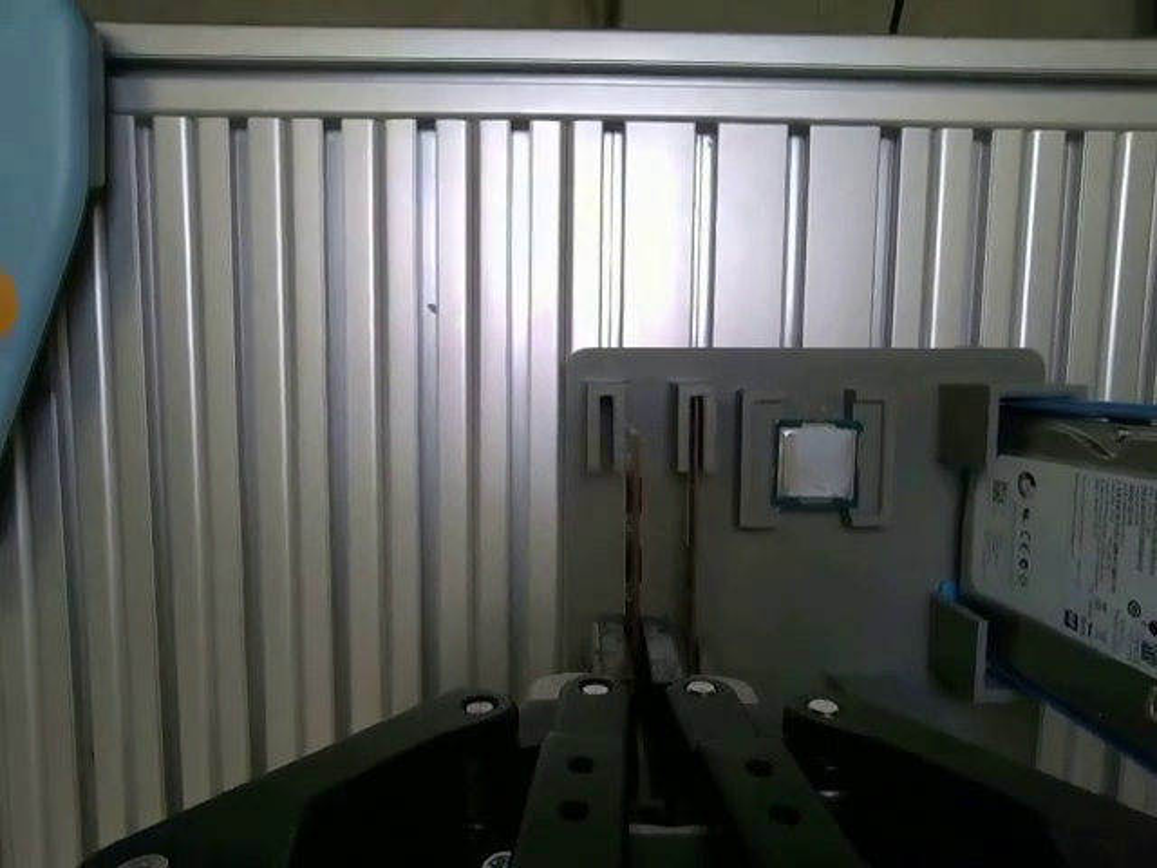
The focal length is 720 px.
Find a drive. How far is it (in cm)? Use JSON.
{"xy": [1067, 545], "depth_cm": 24.1}
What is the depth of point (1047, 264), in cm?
30.6
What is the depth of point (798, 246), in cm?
30.4
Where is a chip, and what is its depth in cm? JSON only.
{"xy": [818, 463], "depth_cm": 29.3}
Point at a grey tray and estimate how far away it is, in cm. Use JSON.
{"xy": [778, 599], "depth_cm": 31.0}
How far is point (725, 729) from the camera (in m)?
0.097
